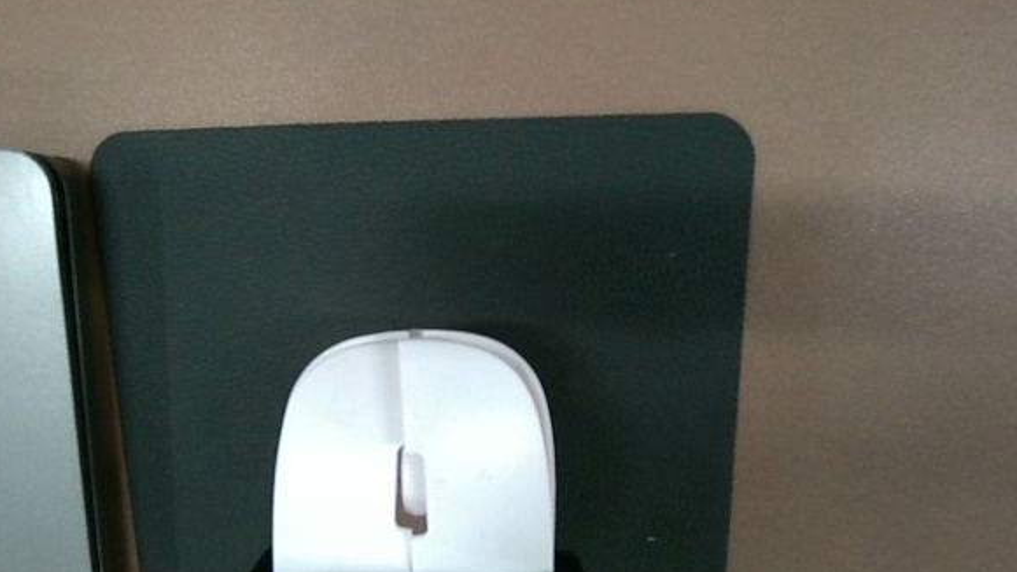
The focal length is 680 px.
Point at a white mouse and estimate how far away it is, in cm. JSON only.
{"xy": [415, 469], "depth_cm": 13.4}
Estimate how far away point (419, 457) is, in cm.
13.4
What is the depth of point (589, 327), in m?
0.168
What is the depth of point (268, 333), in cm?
17.5
